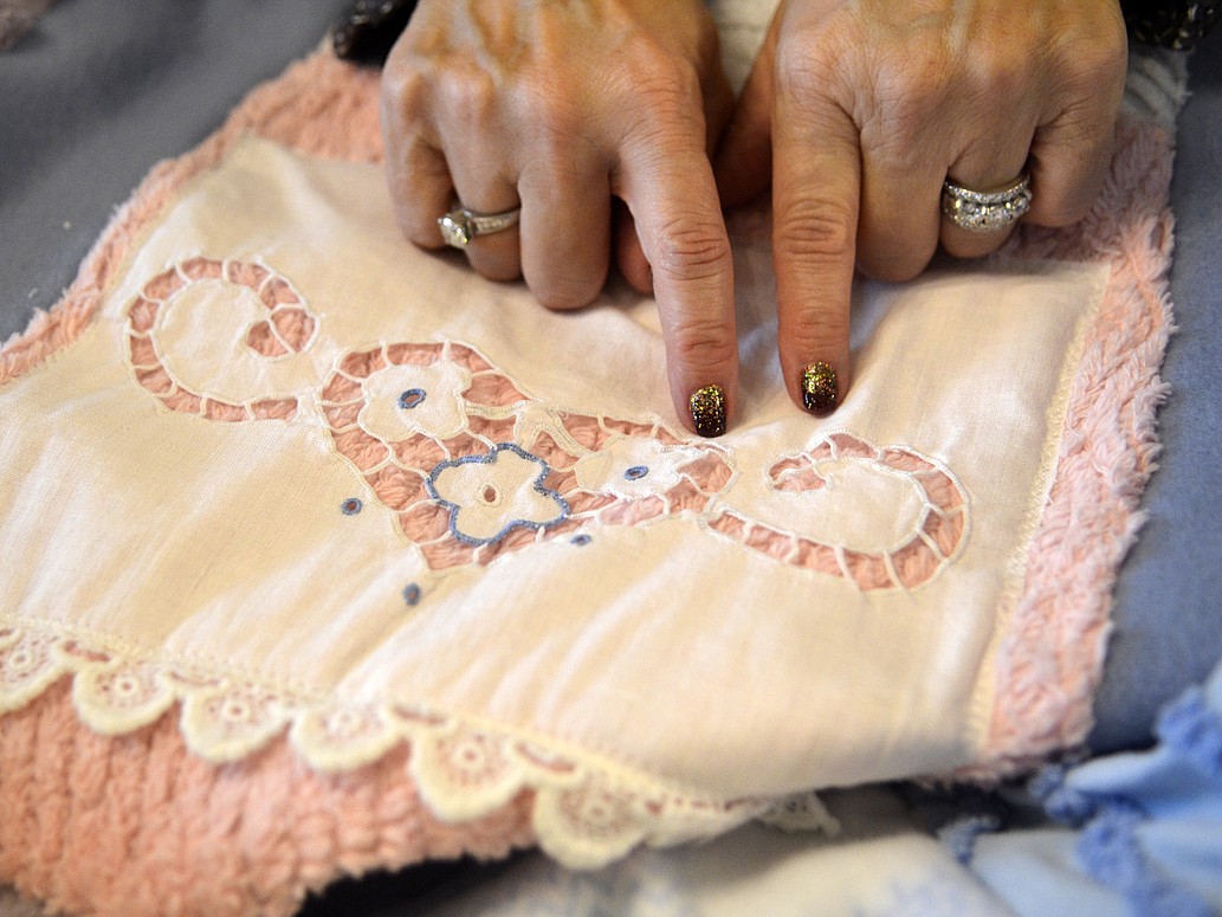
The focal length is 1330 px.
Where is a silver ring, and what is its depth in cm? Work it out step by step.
Position in the image: (985, 205)
Edge pixels: (939, 210), (1029, 201)
Size in pixels = √((1029 - 939)² + (210 - 201)²) = 90 px
True size ≈ 2.0 cm
Distance = focal length × true size / size in pixels = 1330 × 2.0 / 90 = 29.6 cm
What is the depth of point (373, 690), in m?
0.23
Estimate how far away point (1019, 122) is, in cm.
28.2
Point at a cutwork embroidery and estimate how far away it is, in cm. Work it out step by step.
Position in the image: (529, 452)
Edge pixels: (134, 348), (950, 556)
Size in pixels = √((950 - 134)² + (556 - 348)²) = 842 px
True size ≈ 17.4 cm
Distance = focal length × true size / size in pixels = 1330 × 17.4 / 842 = 27.5 cm
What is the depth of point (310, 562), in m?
0.25
